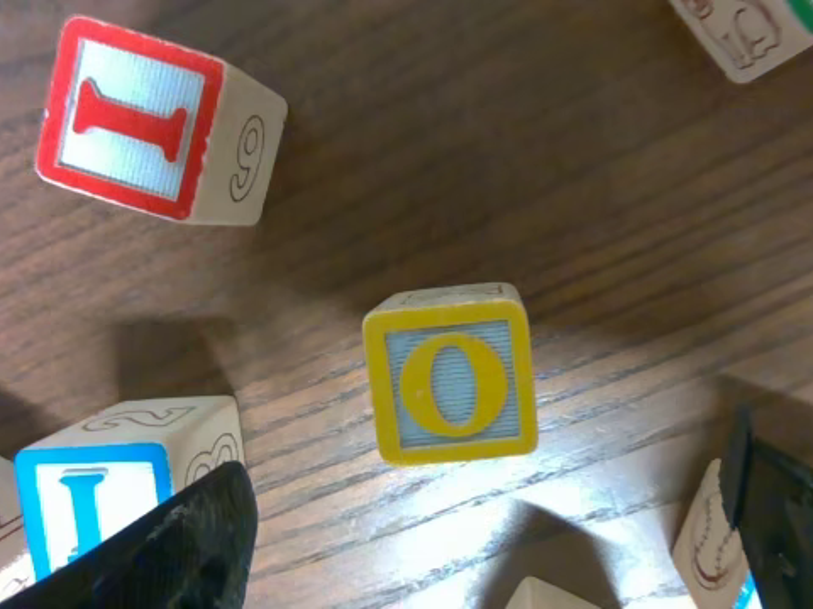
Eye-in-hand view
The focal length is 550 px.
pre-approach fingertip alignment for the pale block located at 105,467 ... Left by 0.070 m, then up by 0.000 m.
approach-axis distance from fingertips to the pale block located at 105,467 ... 0.008 m.
